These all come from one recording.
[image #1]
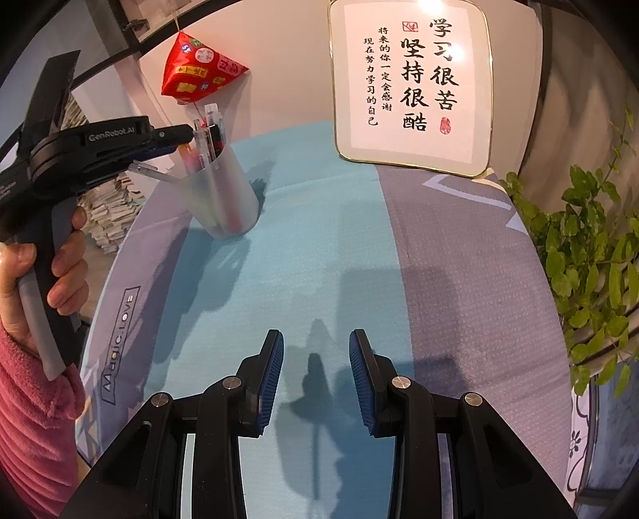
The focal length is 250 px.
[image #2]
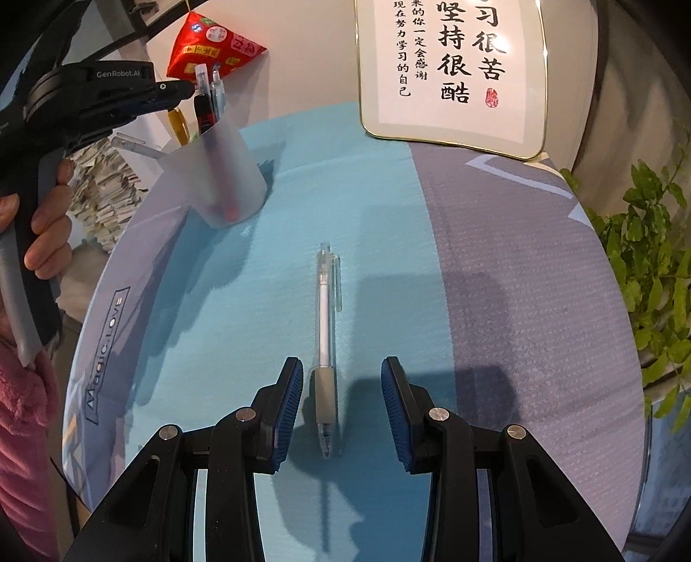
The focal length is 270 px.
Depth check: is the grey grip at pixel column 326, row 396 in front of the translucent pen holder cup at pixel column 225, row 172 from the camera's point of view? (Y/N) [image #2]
Y
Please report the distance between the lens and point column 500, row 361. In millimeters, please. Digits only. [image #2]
126
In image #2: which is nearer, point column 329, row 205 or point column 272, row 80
point column 329, row 205
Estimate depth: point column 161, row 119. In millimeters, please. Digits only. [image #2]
451
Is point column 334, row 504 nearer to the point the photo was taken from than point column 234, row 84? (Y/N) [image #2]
Y
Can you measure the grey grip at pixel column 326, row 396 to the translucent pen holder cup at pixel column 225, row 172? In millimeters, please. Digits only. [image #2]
185
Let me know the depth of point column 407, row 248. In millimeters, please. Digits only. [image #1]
211
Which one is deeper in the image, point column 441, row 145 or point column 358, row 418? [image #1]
point column 441, row 145
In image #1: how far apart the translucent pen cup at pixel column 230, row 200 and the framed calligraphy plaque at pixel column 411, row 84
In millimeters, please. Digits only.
242
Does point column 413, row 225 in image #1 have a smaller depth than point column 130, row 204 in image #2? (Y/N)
Y
